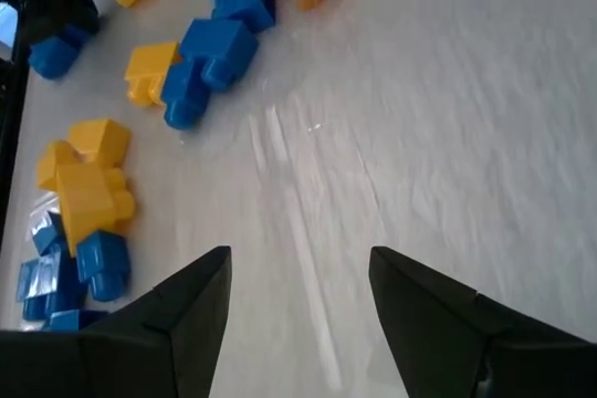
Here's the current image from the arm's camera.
Determine the physical width of the small blue block at pixel (185,95).

My estimate is 4.5 centimeters.

Estimate the distance that separates the yellow block at pixel (153,59) and the small blue block at pixel (185,95).

roughly 7.2 centimeters

